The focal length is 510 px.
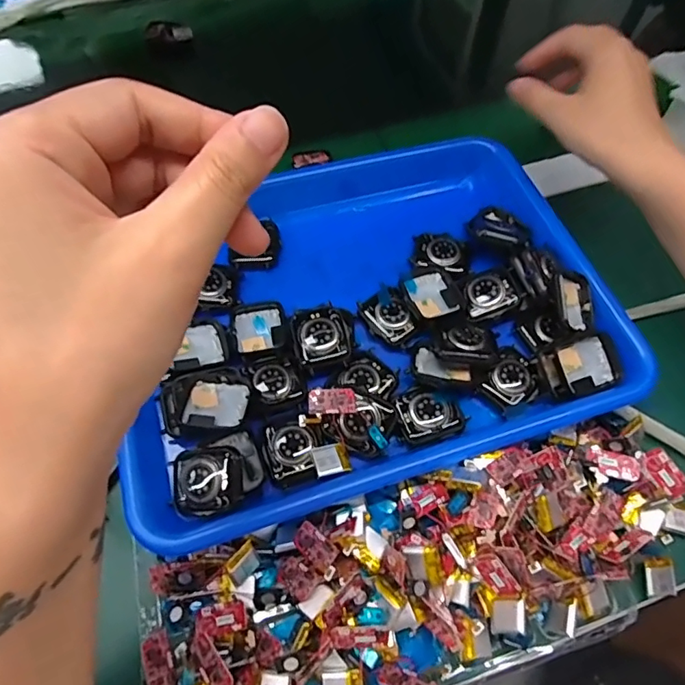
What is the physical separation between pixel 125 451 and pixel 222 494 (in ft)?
0.202

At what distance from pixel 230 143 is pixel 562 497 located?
0.272 meters

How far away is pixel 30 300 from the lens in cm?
11.6

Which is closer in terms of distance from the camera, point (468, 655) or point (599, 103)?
point (468, 655)

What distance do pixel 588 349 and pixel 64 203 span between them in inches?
12.32

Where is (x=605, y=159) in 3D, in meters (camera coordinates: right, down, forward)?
(0.179, -0.124, 0.347)

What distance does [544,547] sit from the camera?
0.919 feet

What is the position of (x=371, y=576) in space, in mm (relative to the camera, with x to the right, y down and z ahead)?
(16, 130, 284)

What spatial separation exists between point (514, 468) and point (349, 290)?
0.163 metres

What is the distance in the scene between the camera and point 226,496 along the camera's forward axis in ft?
0.932

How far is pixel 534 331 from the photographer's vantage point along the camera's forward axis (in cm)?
35.1

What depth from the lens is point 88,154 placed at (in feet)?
0.431

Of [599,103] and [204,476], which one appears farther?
[599,103]

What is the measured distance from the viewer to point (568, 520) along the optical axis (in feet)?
0.979

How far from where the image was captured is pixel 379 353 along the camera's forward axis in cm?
34.4

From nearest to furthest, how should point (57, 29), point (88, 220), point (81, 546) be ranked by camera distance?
point (88, 220)
point (81, 546)
point (57, 29)

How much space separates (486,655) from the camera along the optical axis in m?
0.273

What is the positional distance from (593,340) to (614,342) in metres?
0.015

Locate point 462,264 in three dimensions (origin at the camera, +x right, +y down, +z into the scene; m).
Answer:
(0.087, -0.057, 0.374)

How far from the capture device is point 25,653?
0.146m

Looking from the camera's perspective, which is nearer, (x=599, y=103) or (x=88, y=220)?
(x=88, y=220)

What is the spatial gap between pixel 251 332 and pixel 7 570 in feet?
0.747

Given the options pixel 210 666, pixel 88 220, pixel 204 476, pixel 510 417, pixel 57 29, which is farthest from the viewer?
pixel 57 29
